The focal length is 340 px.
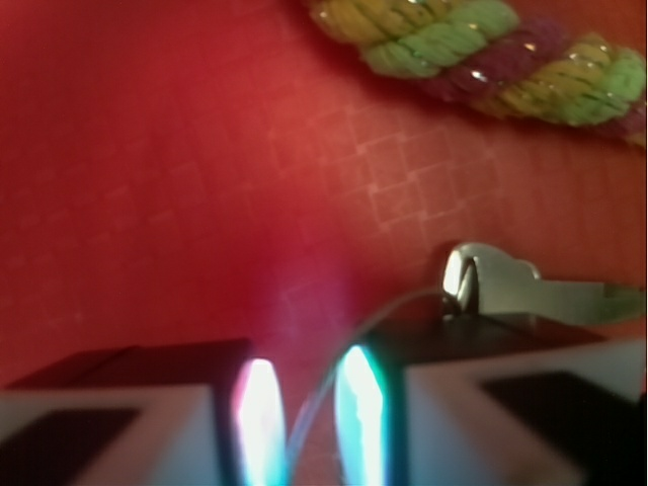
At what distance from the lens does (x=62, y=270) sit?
74 mm

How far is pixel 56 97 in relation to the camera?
6.9 centimetres

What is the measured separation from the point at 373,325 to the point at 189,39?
0.071m

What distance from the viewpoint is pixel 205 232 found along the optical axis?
0.233 ft

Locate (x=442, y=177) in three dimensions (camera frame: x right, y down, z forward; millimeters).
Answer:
(27, -14, 67)

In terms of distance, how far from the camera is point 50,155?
0.233 feet

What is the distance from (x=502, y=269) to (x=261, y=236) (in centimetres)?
5.0

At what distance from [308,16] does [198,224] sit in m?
0.047

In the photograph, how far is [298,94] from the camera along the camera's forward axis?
66 millimetres

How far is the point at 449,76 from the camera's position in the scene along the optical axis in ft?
0.180

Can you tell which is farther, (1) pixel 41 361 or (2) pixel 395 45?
(1) pixel 41 361

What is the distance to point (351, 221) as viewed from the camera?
6.9 centimetres

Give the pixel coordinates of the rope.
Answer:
(475, 46)

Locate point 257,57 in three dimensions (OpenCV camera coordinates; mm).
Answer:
(-10, -38, 66)

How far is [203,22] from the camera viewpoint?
0.065m

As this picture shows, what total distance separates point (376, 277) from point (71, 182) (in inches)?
2.77
